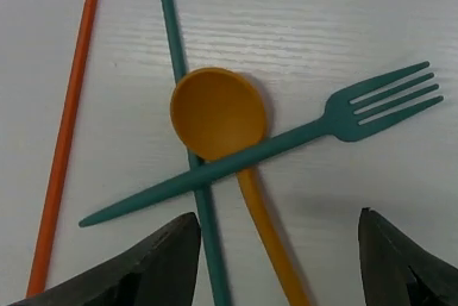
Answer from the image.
Question: Is pulling the teal utensil at (344, 120) to the right in the photo a way to move it away from the orange stick at (43, 254)?
(A) yes
(B) no
Answer: A

Question: If the teal utensil at (344, 120) were packed so it is in the same image column as the orange spoon at (217, 106), would that mean pushing it left?
(A) no
(B) yes
Answer: B

Question: For someone opposite the camera, to bring the orange spoon at (217, 106) closer to the orange stick at (43, 254), should I say move it to your left or right?
(A) right
(B) left
Answer: A

